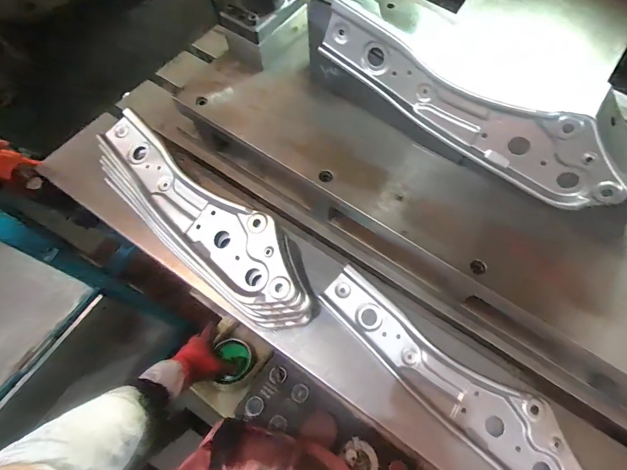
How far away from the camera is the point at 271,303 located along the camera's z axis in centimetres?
48.8

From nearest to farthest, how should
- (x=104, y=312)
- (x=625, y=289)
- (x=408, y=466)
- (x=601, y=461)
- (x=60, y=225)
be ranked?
1. (x=625, y=289)
2. (x=601, y=461)
3. (x=408, y=466)
4. (x=60, y=225)
5. (x=104, y=312)

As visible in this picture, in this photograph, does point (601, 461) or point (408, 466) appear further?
point (408, 466)

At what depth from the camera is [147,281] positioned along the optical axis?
3.786 feet

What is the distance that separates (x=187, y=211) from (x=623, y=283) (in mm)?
617

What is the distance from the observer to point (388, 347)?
1.776 feet

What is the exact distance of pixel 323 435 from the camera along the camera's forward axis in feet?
1.921

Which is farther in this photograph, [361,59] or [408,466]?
[408,466]

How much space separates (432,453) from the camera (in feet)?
1.630

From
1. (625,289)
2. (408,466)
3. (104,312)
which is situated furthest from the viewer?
(104,312)

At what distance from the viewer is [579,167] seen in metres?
0.413

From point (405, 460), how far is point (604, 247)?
45.0 cm

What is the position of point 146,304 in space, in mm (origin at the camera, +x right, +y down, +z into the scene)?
(-529, 219, 1206)

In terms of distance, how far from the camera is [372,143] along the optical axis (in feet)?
1.875

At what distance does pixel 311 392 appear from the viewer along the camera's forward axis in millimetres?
639

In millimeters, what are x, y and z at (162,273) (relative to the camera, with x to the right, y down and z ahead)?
(-468, 120, 1174)

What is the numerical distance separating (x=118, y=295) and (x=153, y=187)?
633mm

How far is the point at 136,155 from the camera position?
0.619 m

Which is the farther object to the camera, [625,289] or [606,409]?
[606,409]

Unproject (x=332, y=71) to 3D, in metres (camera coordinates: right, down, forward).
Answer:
(0.032, -0.260, 0.558)

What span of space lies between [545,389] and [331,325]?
342 millimetres

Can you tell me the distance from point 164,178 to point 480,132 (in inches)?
18.94

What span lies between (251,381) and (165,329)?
2.556 feet
